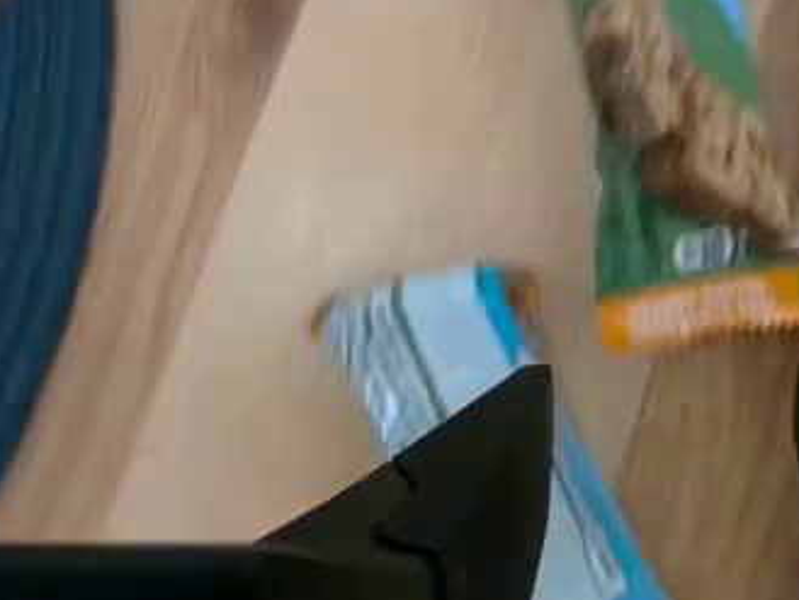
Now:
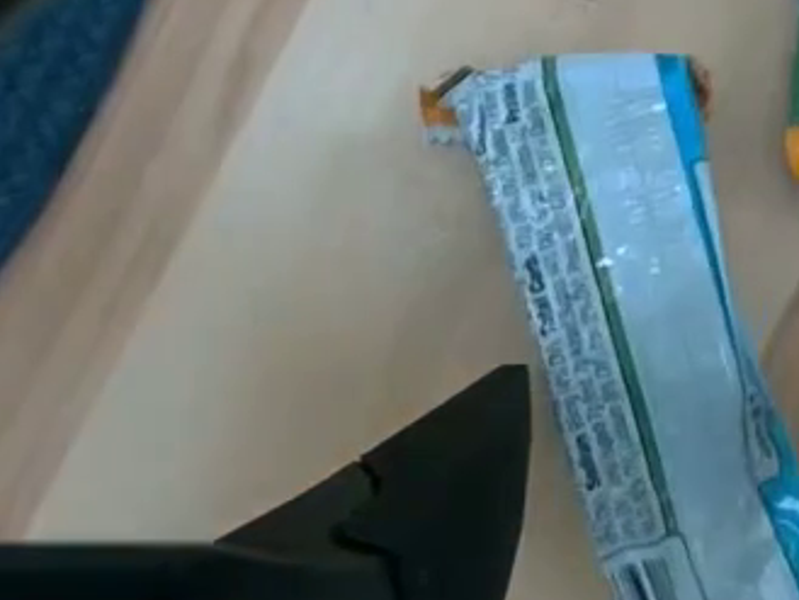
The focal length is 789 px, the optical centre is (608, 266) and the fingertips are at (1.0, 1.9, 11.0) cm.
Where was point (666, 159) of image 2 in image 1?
[492, 352]
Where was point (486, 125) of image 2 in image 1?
[352, 344]
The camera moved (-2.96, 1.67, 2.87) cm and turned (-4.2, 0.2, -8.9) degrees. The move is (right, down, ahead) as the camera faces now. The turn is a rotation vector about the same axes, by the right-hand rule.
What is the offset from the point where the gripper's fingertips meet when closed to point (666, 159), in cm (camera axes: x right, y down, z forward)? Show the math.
Match in image 1: (492, 352)
Lens distortion: small
Without the rotation = (492, 352) rotated by (4.2, -0.2, 8.9) degrees = (482, 275)
Disparity in x = 482 - 666 = -184 px
Pixels from centre = 482 - 608 = -126 px
Depth = (focal length · move right - pixels from centre · move ahead) / disparity = (789 · (-2.96) - (-126) · 2.87) / (-184) = (-2335.44 - (-361.62)) / (-184) = -1973.82 / (-184) = 10.7 cm
Right of the camera = (x - centre x) · depth / focal length = (666 - 608) · 10.7 / 789 = 0.8 cm
Down from the camera = (y - centre y) · depth / focal length = (159 - 266) · 10.7 / 789 = -1.5 cm
From the fingertips = (right, down, depth) - fingertips = (0.8, -1.5, 10.7) - (1.0, 1.9, 11.0) = (-0.2, -3.4, -0.3) cm
Between the fingers? no
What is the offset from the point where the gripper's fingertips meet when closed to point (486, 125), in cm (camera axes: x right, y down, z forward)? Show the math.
Match in image 1: (352, 344)
Lens distortion: small
Without the rotation = (352, 344) rotated by (4.2, -0.2, 8.9) degrees = (345, 246)
Disparity in x = 345 - 486 = -141 px
Pixels from centre = 345 - 608 = -263 px
Depth = (focal length · move right - pixels from centre · move ahead) / disparity = (789 · (-2.96) - (-263) · 2.87) / (-141) = (-2335.44 - (-754.81)) / (-141) = -1580.63 / (-141) = 11.2 cm
Right of the camera = (x - centre x) · depth / focal length = (486 - 608) · 11.2 / 789 = -1.7 cm
Down from the camera = (y - centre y) · depth / focal length = (125 - 266) · 11.2 / 789 = -2.0 cm
From the fingertips = (right, down, depth) - fingertips = (-1.7, -2.0, 11.2) - (1.0, 1.9, 11.0) = (-2.7, -3.9, 0.2) cm
Between the fingers? no
